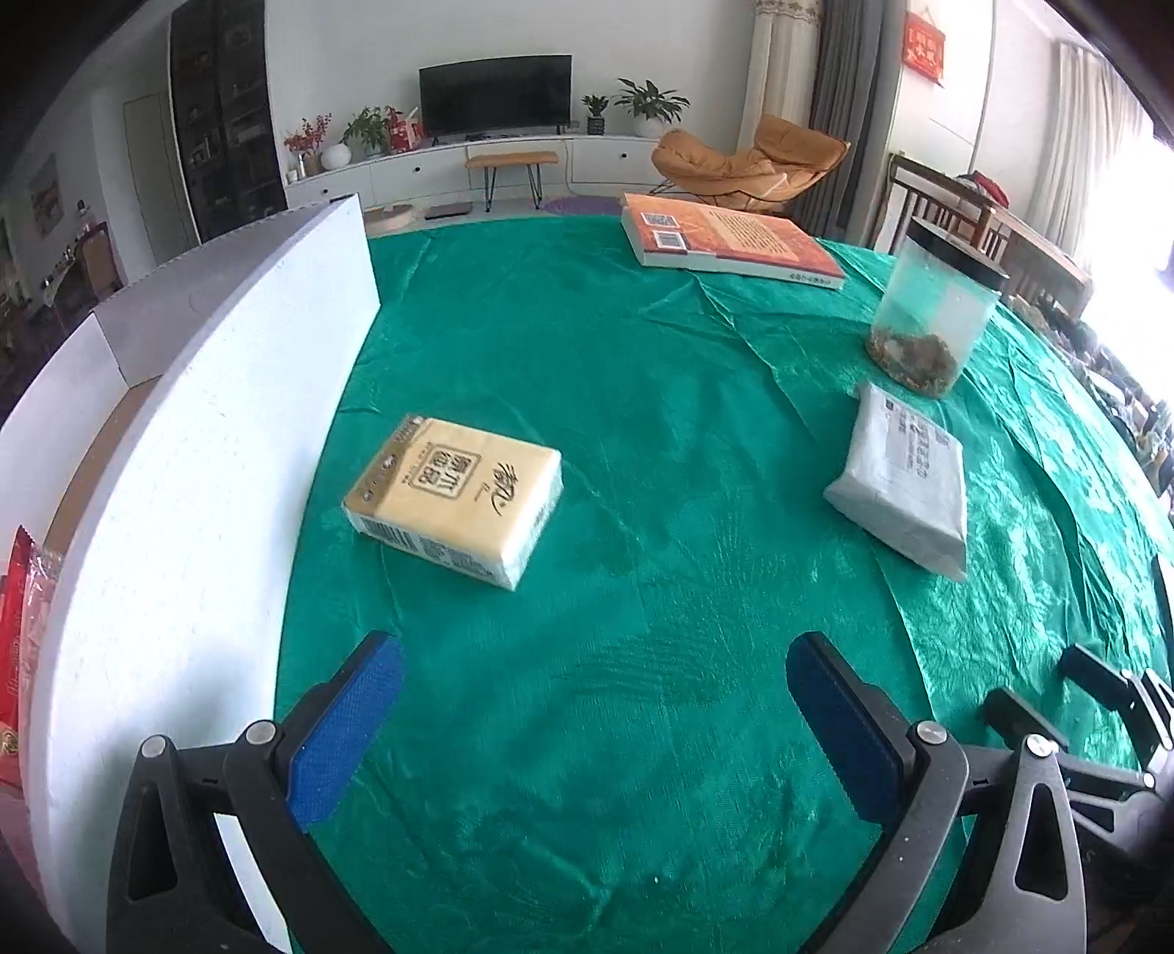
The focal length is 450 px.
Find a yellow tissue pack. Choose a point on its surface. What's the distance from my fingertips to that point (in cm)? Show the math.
Where the fingertips would meet: pixel (593, 622), depth ≈ 13.1 cm
Yellow tissue pack: pixel (456, 500), depth ≈ 16.0 cm
Forward = object depth − fingertip depth = 16.0 − 13.1 = 2.9 cm
Right of the fingertips ≈ -5.0 cm
Down from the fingertips ≈ -3.7 cm
Distance = √(forward² + right² + down²) = √(2.9² + (-5.0)² + (-3.7)²) = 6.9 cm
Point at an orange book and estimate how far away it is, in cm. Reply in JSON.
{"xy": [727, 239], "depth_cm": 35.5}
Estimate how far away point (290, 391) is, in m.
0.17
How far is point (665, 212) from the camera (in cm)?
38.4
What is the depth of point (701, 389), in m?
0.24
